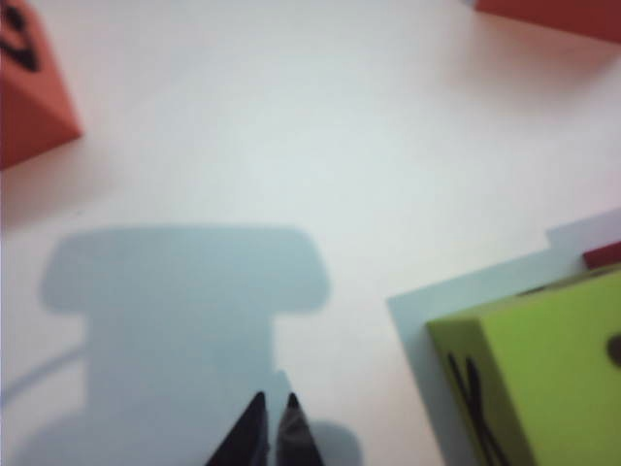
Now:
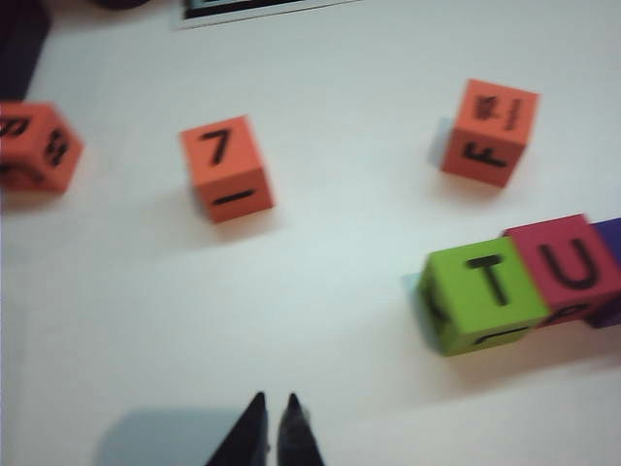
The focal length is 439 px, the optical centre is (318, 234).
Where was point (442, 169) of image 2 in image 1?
[483, 9]
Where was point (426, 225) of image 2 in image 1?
[444, 157]
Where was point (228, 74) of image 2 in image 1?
out of view
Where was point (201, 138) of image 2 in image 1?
out of view
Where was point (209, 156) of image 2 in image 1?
out of view
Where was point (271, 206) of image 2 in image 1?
[74, 136]
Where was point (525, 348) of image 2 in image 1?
out of view
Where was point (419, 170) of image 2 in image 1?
[423, 13]
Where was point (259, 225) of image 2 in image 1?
[55, 188]
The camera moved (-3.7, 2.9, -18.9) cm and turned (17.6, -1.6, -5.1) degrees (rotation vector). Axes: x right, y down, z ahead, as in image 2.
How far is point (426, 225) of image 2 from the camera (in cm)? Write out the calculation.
Same point in image 1: (444, 157)
Lens distortion: small
Corrected for the turn = (444, 157) rotated by (-17.6, 1.6, 5.1) degrees = (457, 305)
Parallax in y = 305 - 225 = 80 px
Pixels from centre = 305 - 234 = 71 px
Depth = (focal length * move down - pixels from centre * move ahead) / parallax = (439 * 2.9 - 71 * (-18.9)) / 80 = (1273.1 - (-1341.9)) / 80 = 2615 / 80 = 32.7 cm
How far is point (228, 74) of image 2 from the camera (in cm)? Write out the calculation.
Same point in image 1: out of view, so can't triangulate
Depth ≈ 42.0 cm
